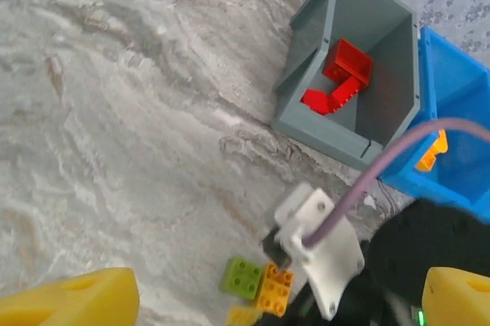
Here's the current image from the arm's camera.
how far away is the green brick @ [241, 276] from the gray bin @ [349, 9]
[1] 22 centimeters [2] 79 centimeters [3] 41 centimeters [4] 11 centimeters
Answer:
[3] 41 centimeters
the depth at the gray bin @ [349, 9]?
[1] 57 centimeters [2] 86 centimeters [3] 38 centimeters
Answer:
[1] 57 centimeters
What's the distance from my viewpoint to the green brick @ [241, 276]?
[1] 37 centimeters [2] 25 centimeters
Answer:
[1] 37 centimeters
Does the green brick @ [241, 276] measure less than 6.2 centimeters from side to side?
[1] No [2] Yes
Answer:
[2] Yes
